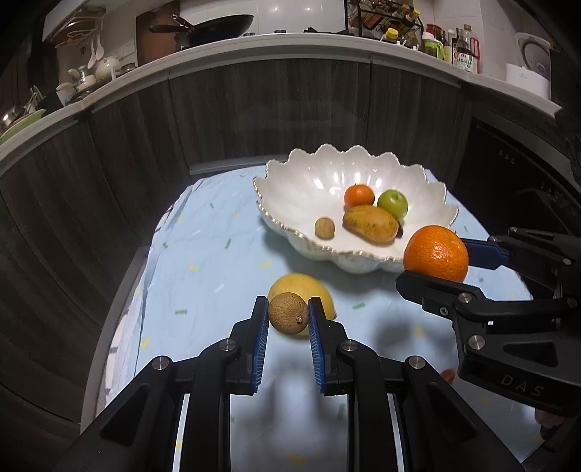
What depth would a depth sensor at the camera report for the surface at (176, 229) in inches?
Approximately 12.5 inches.

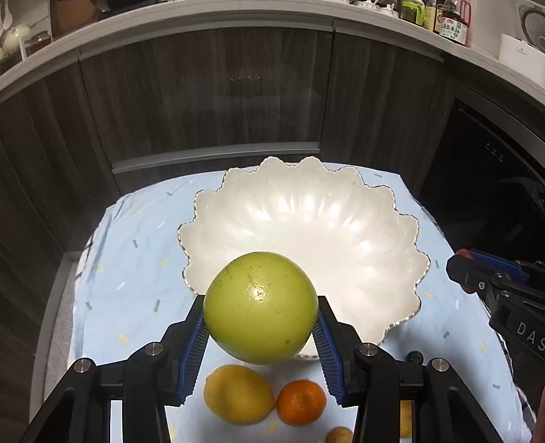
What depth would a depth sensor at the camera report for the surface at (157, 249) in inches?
Approximately 12.6 inches.

